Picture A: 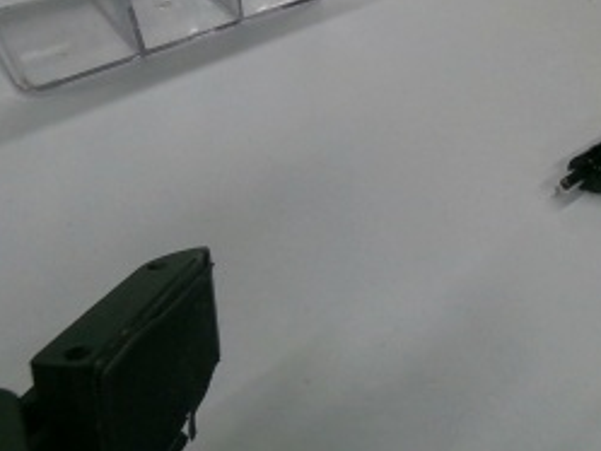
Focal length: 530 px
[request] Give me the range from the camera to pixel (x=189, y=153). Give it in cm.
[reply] That's 17.9 cm.
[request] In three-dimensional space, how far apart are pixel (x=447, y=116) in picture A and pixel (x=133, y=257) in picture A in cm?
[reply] About 11.5 cm.
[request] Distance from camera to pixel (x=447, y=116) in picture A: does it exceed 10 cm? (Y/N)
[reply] Y
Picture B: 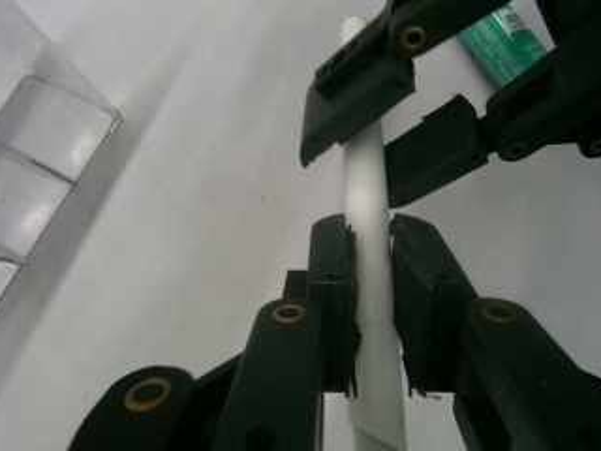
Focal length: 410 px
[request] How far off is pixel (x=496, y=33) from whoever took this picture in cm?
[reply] Around 18.1 cm.
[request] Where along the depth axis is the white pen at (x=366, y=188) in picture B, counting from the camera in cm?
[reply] I'd say 9.7 cm.
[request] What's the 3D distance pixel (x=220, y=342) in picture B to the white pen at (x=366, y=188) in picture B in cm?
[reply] Best guess: 11.4 cm.
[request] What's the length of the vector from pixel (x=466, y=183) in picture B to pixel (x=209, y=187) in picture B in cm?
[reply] 12.3 cm or so.
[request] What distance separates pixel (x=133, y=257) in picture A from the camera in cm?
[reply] It's about 15.4 cm away.
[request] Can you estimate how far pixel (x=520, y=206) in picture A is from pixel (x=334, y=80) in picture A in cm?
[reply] My estimate is 8.5 cm.
